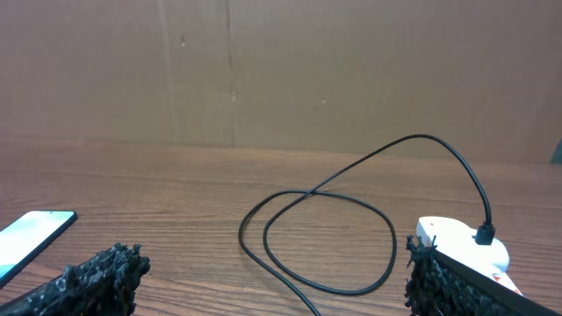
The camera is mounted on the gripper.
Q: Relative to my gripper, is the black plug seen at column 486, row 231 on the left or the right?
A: right
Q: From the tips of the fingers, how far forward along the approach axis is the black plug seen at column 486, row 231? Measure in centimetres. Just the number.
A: 15.0
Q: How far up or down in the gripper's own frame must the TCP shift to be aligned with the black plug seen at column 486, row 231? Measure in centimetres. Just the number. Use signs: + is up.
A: -10.9
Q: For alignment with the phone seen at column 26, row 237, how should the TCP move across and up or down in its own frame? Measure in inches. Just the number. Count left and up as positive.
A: [+12.9, -6.9]
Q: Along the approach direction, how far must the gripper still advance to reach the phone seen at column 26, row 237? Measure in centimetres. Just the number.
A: 21.7
